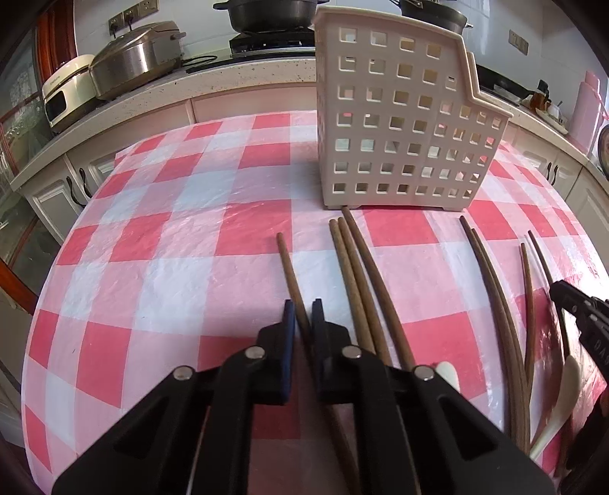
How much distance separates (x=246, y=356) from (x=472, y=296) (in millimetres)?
150

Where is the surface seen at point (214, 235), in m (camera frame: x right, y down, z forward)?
(-0.068, -0.011, 0.172)

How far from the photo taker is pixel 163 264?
0.155 m

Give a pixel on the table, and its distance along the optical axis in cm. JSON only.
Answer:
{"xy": [152, 248], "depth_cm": 16.7}

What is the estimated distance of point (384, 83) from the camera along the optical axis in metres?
0.104

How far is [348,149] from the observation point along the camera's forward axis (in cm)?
14.2

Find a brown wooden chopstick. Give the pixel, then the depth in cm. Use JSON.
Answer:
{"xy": [289, 266], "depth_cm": 15.1}

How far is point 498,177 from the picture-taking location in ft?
0.776

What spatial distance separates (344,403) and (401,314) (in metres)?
0.077

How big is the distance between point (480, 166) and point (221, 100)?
0.378 m

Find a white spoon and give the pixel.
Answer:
(560, 399)

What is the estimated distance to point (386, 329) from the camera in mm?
124

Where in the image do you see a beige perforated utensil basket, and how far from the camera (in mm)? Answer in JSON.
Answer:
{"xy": [403, 126], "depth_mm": 126}

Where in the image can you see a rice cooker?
(133,61)

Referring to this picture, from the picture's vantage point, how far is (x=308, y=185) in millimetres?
208

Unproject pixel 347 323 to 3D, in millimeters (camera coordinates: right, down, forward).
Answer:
(25, 41, 128)

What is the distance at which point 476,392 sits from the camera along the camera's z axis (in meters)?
0.091

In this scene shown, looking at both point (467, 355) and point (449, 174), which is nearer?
point (467, 355)

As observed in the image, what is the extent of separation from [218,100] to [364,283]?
370 mm

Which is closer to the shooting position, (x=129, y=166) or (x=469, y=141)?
(x=469, y=141)

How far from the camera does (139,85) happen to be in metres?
0.402
